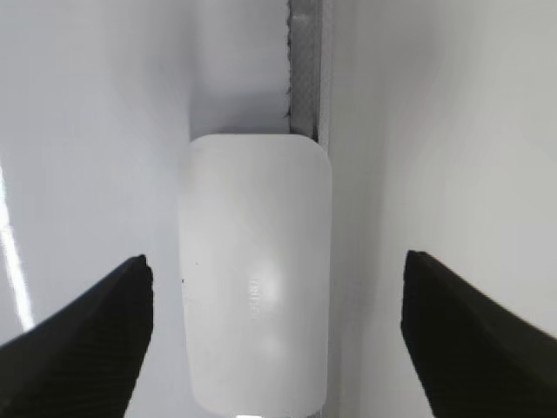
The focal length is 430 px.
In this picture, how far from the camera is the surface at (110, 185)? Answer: 21.1 centimeters
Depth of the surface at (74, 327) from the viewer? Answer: 8.2 centimeters
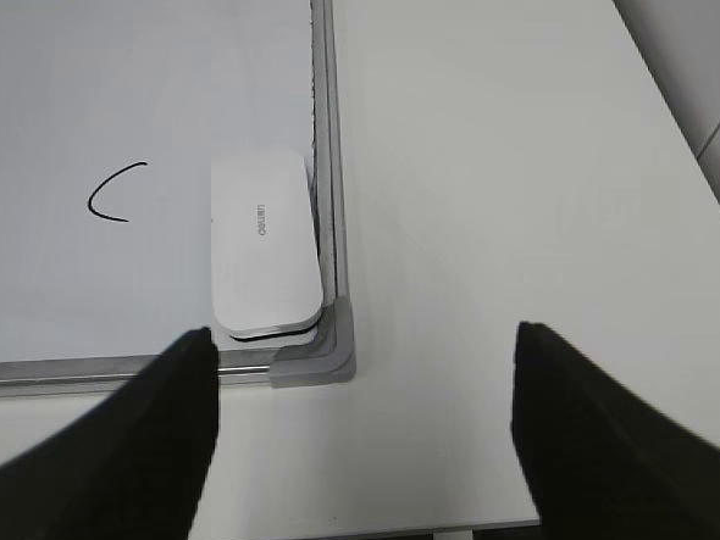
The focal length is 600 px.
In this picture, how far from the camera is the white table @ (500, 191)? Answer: 41.7 centimeters
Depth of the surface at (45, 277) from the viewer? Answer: 37.1 centimeters
